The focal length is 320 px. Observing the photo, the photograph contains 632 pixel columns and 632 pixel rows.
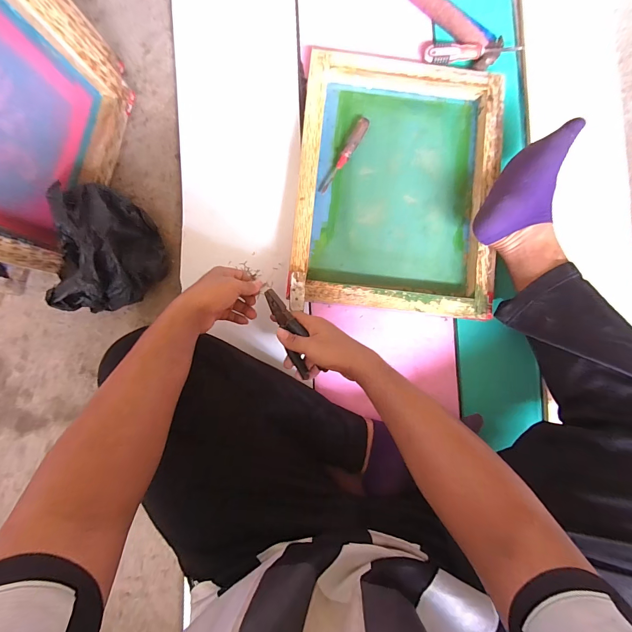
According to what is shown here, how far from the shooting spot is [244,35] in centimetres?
62.6

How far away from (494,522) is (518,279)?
0.399 metres

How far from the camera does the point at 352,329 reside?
0.610 meters

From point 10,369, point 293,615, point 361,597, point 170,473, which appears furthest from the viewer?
point 10,369

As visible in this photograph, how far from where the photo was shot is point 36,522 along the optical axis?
0.810ft

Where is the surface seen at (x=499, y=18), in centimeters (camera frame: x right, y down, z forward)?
(35.7, -57.9, 62.8)

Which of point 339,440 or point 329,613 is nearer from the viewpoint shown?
point 329,613

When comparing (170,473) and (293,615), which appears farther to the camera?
(170,473)

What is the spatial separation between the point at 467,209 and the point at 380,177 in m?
0.178

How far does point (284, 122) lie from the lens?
630 mm

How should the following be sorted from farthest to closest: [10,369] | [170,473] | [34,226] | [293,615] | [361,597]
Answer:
[10,369] > [34,226] > [170,473] > [361,597] > [293,615]

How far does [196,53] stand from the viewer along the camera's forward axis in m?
0.614

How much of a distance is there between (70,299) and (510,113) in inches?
34.12

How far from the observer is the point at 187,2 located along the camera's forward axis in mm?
612

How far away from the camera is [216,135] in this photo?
62.3 centimetres

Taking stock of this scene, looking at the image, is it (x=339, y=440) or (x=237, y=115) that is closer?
(x=339, y=440)

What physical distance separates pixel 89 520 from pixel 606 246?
38.08 inches

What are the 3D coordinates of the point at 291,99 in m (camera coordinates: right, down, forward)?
(-0.048, -0.420, 0.628)

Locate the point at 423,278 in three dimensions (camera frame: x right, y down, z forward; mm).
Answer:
(208, -72, 626)

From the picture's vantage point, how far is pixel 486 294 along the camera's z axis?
1.910 feet

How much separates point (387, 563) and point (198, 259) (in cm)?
54.3

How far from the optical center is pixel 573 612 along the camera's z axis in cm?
22.7

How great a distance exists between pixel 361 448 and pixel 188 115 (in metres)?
0.683
